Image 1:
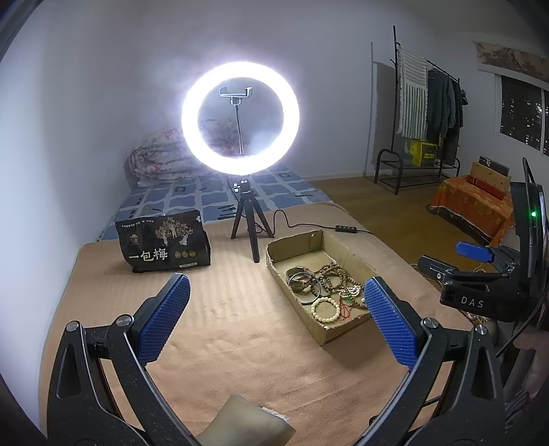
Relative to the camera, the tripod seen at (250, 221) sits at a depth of 53.1 cm.
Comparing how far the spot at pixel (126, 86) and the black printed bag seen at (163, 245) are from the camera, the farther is the spot at pixel (126, 86).
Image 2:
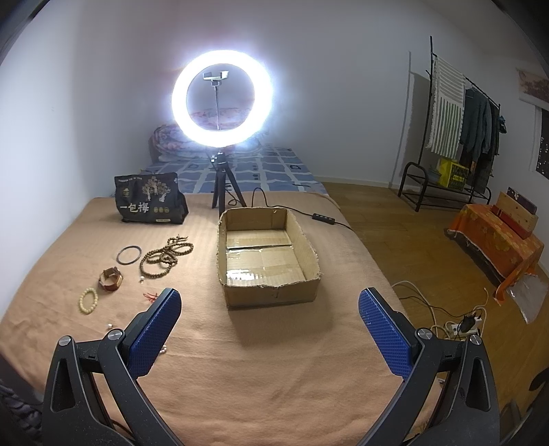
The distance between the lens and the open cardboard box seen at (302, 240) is 44.6 cm.
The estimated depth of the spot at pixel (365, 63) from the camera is 132.0 cm.
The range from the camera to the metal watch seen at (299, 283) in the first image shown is 42.4 cm.
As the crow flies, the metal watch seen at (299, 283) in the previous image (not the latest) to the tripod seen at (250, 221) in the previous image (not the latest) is 20.1 cm.
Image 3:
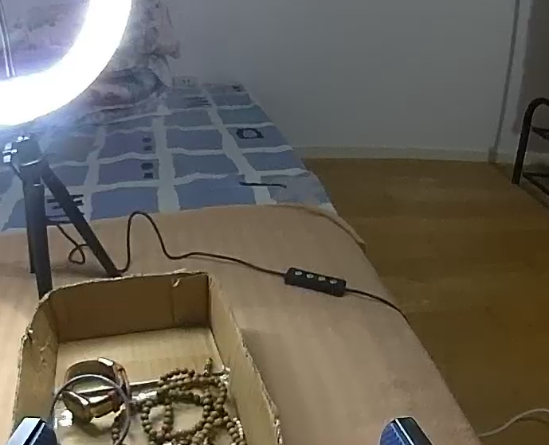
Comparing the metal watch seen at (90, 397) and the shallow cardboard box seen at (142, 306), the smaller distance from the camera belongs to the metal watch.
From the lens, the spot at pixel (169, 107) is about 134.2 cm away.
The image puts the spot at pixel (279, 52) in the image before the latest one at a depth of 127.4 cm.
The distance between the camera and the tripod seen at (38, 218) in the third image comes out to 46.5 cm.
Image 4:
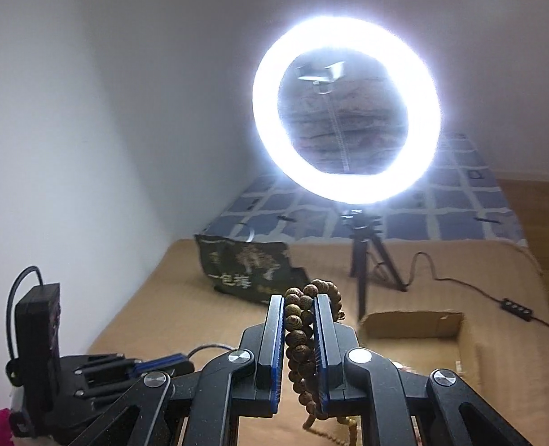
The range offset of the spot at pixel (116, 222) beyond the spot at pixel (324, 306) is 55.9 cm.
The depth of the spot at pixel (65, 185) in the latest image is 52.8 cm.
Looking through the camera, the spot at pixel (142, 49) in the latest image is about 66.8 cm away.
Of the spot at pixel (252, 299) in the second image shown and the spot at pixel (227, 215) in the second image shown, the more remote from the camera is the spot at pixel (227, 215) in the second image shown.
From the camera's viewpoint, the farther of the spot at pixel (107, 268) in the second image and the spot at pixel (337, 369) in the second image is the spot at pixel (107, 268) in the second image.
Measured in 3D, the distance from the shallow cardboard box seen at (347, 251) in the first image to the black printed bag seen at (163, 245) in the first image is 44.6 cm.
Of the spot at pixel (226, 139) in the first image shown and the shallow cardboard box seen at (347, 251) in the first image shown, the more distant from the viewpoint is the spot at pixel (226, 139) in the first image shown.
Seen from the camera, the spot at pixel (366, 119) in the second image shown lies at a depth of 162.6 cm.
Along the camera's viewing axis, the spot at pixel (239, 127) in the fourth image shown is 114.6 cm out.
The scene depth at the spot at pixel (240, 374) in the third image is 38.0 cm.
